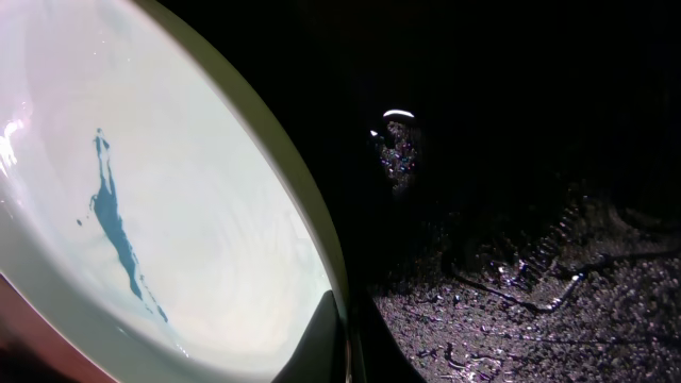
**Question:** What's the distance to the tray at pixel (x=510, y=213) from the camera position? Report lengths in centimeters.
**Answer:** 7.0 cm

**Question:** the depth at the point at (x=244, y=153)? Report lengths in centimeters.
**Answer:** 9.1 cm

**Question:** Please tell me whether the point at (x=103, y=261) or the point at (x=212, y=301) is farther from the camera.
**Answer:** the point at (x=103, y=261)

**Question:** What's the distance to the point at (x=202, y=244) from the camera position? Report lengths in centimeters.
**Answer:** 11.9 cm

